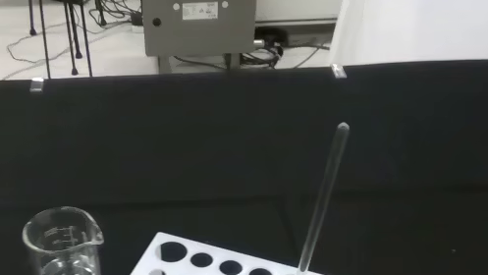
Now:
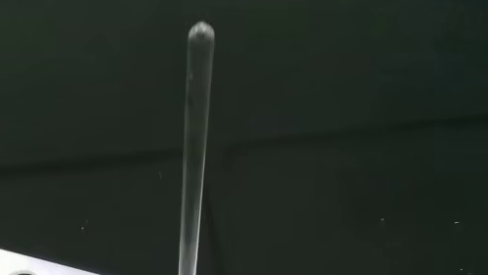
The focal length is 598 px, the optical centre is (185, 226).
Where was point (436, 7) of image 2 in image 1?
[441, 110]
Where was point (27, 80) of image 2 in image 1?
[155, 145]
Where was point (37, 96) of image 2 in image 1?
[164, 156]
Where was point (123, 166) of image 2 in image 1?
[229, 204]
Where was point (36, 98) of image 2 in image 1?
[164, 158]
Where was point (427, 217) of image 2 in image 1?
[435, 246]
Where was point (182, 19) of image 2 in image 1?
[259, 108]
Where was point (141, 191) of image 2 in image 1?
[243, 220]
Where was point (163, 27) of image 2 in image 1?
[247, 114]
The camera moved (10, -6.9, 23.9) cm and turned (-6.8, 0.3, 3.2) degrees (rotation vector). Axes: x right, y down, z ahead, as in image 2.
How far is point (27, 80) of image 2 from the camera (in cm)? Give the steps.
In image 1: (155, 145)
Lens distortion: small
With the camera's turn undone = (155, 145) rotated by (6.8, -0.3, -3.2) degrees = (145, 73)
Shift in x = 145 - 27 = 118 px
Pixels from centre = 145 - 185 = -40 px
Depth = (focal length · move right - pixels from centre · move ahead) / shift = (598 · 10 - (-40) · 23.9) / 118 = (5980 - (-956)) / 118 = 6936 / 118 = 58.8 cm
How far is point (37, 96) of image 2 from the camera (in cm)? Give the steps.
In image 1: (164, 156)
Lens distortion: small
With the camera's turn undone = (164, 156) rotated by (6.8, -0.3, -3.2) degrees = (154, 84)
Shift in x = 154 - 37 = 117 px
Pixels from centre = 154 - 185 = -31 px
Depth = (focal length · move right - pixels from centre · move ahead) / shift = (598 · 10 - (-31) · 23.9) / 117 = (5980 - (-740.9)) / 117 = 6720.9 / 117 = 57.4 cm
